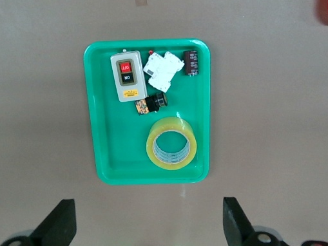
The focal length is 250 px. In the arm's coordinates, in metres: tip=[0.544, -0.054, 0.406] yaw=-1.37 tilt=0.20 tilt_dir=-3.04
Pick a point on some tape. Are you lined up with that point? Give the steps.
Tape: at (172, 142)
Going straight down, the gripper lands at: (164, 87)
Offset right in the image ~ 0.014 m
Offset up in the image ~ -0.142 m
Image right, in the arm's axes = (cos(yaw), sin(yaw)) = (cos(-1.37), sin(-1.37)) = (0.199, -0.980)
Image up, in the arm's axes = (-sin(yaw), cos(yaw)) = (0.980, 0.199)
Move = offset right * image right + offset up * image up = 0.014 * (0.199, -0.980) + (-0.142) * (0.980, 0.199) = (-0.136, -0.042) m
Target = tip + move = (0.544, -0.054) + (-0.136, -0.042) = (0.408, -0.096) m
Length of the move = sqrt((-0.136)**2 + (-0.042)**2) = 0.142 m
Lined up (within 0.02 m)? 0.142 >= 0.02, so no
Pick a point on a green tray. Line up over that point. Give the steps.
Green tray: at (106, 145)
Going straight down, the gripper lands at: (164, 87)
Offset right in the image ~ -0.142 m
Offset up in the image ~ -0.142 m
Image right, in the arm's axes = (cos(yaw), sin(yaw)) = (cos(-1.37), sin(-1.37)) = (0.199, -0.980)
Image up, in the arm's axes = (-sin(yaw), cos(yaw)) = (0.980, 0.199)
Move = offset right * image right + offset up * image up = -0.142 * (0.199, -0.980) + (-0.142) * (0.980, 0.199) = (-0.167, 0.111) m
Target = tip + move = (0.544, -0.054) + (-0.167, 0.111) = (0.377, 0.057) m
Length of the move = sqrt((-0.167)**2 + 0.111**2) = 0.201 m
Lined up before moving (within 0.02 m)? 0.201 >= 0.02, so no
